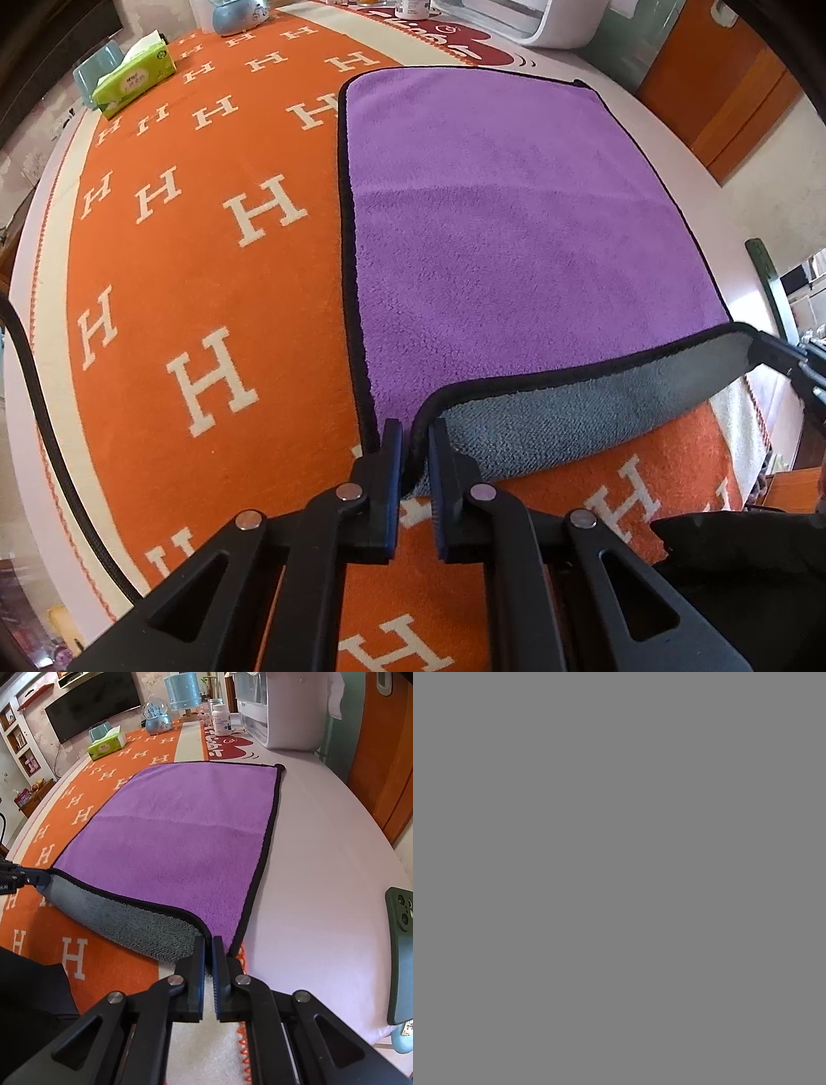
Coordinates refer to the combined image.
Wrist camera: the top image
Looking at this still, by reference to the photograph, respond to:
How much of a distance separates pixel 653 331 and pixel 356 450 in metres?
0.18

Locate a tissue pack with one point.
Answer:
(136, 76)

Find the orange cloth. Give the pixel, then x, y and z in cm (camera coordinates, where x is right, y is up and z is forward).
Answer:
(200,265), at (-12.8, 4.4, 16.2)

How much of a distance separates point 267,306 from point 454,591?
0.17 meters

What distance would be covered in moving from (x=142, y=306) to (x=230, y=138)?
153 millimetres

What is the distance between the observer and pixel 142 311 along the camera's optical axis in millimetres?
150

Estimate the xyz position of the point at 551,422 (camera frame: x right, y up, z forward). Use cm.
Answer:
(6.1, -3.7, 12.9)

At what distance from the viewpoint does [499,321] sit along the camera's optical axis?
0.512 ft

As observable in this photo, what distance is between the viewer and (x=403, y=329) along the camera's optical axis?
0.496 feet

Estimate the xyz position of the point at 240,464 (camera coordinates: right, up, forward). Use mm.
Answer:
(-82, -61, 131)

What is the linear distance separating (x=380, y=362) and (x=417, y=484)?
56mm

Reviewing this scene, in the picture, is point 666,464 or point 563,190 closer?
point 666,464

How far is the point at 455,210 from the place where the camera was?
0.17 m

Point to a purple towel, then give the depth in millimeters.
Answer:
(506, 217), 177 millimeters

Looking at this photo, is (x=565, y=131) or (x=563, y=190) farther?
(x=565, y=131)

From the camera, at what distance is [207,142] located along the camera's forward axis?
197 mm

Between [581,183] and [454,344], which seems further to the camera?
[581,183]

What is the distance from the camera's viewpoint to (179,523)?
117 mm

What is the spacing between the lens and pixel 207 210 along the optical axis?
0.571 ft

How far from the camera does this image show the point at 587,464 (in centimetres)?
14.1
